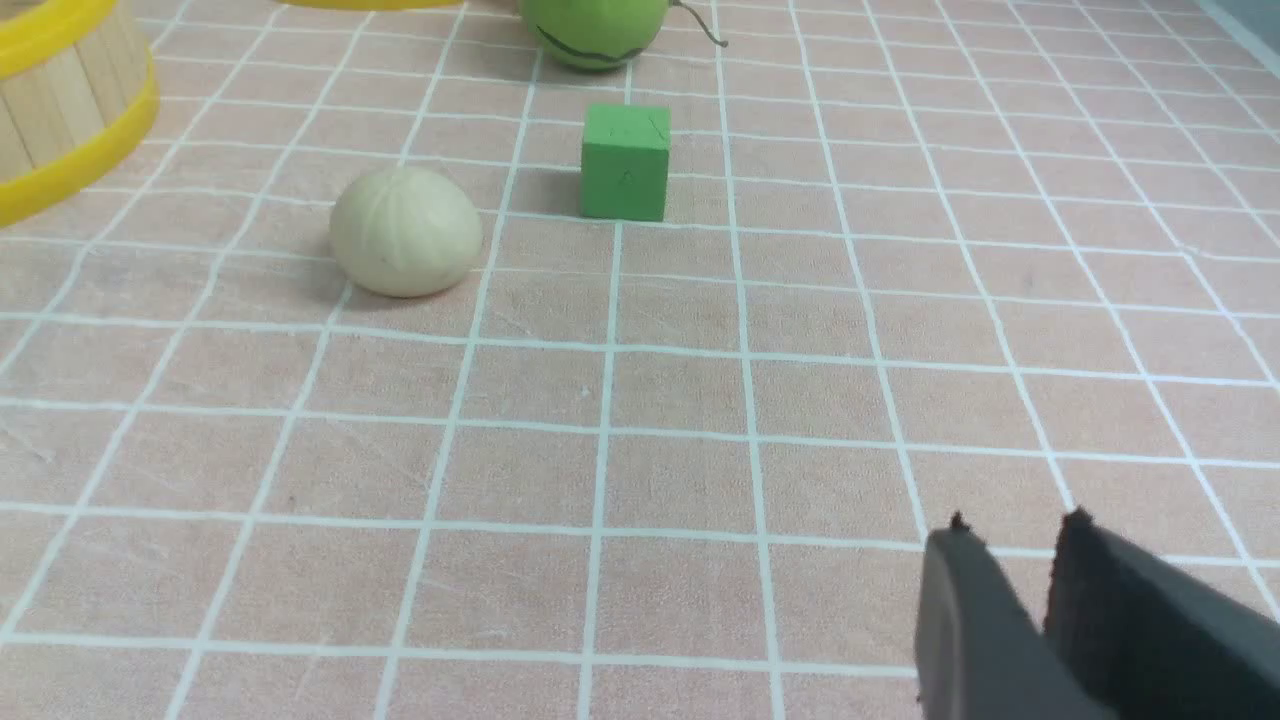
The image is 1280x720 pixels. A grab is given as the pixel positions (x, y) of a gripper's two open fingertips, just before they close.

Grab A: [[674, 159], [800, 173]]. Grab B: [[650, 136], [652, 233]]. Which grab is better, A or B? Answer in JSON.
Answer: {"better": "B", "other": "finger_hits_object"}

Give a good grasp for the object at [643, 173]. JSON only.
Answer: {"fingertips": [[560, 175], [691, 184]]}

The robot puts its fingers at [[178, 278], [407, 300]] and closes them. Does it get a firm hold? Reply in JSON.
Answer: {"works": false, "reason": "finger_hits_object"}

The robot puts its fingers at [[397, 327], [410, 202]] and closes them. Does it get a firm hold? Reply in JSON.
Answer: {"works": true}

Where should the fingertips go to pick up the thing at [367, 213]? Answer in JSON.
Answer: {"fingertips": [[300, 247], [515, 273]]}

